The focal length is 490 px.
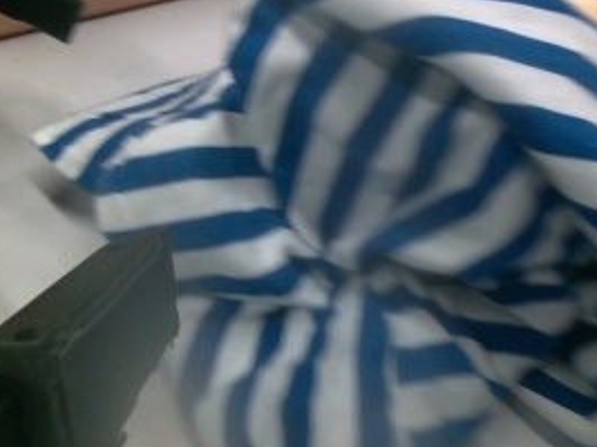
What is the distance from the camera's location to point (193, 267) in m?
0.140

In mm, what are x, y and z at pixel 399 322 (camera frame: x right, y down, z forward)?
(28, 27, 131)

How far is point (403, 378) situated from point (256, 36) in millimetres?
96

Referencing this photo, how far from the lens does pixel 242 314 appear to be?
15.0cm

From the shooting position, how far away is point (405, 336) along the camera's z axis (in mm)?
128

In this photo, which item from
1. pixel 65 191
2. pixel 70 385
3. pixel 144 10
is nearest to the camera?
pixel 70 385

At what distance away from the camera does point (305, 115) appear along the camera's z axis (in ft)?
0.423

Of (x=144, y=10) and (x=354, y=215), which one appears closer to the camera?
(x=354, y=215)

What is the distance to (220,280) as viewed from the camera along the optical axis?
0.465ft

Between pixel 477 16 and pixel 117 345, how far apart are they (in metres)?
0.101

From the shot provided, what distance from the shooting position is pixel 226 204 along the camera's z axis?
139 millimetres

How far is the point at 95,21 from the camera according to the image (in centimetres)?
29.7

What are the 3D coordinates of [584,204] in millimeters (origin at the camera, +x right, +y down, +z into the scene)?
(64, -4, 103)

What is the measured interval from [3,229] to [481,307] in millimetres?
171

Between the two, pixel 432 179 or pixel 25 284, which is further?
pixel 25 284

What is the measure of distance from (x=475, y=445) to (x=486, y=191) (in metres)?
0.073

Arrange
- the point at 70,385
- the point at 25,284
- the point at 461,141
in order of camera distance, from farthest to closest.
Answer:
1. the point at 25,284
2. the point at 461,141
3. the point at 70,385

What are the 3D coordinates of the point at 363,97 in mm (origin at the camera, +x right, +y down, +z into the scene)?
(17, -32, 122)

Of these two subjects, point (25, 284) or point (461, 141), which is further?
point (25, 284)

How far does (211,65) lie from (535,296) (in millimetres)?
207

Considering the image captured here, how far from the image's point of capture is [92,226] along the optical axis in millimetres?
190

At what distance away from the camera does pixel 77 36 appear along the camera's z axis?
28.4 centimetres

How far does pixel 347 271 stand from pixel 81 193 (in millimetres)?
121
